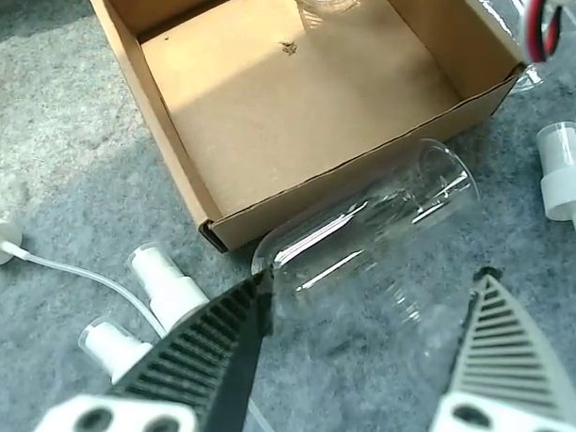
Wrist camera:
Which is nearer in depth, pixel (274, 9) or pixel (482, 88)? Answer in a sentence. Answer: The closer one is pixel (482, 88).
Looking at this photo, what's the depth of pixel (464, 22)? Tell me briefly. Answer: Close to 19.3 cm.
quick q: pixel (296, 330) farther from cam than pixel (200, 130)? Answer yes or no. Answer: No
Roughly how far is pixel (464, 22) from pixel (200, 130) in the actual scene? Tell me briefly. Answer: Approximately 13.9 cm.
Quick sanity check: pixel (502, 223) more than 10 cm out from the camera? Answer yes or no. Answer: Yes
